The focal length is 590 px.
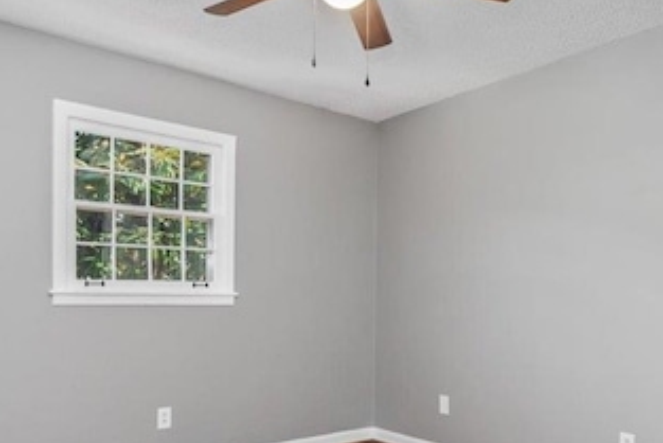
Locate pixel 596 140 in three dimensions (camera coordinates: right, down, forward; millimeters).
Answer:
(1490, -440, 3252)

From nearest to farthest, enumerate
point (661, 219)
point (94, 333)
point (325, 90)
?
1. point (661, 219)
2. point (94, 333)
3. point (325, 90)

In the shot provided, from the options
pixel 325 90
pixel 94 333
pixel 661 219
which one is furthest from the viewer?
pixel 325 90

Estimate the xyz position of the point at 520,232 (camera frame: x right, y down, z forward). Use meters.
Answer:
(1.19, 0.08, 3.61)

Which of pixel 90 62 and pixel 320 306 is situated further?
pixel 320 306

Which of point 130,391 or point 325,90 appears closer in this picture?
point 130,391

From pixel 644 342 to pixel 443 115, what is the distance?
209cm

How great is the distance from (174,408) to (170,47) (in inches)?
83.6

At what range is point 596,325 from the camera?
3101 millimetres

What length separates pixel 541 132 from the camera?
3556 millimetres

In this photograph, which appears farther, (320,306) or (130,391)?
(320,306)

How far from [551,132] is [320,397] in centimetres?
242

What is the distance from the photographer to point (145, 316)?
3.60 m

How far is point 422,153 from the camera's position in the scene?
4.38 meters

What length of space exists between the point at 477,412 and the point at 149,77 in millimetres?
2925

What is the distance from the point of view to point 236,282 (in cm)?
396

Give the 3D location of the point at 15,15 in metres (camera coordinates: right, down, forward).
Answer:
(-1.57, -1.00, 3.29)

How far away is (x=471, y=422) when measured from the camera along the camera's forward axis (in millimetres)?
3716

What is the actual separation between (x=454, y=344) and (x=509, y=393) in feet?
1.79

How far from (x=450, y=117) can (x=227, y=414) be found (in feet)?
8.30

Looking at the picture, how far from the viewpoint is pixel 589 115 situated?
3.30m

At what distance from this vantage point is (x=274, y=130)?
428cm

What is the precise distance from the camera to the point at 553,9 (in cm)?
291
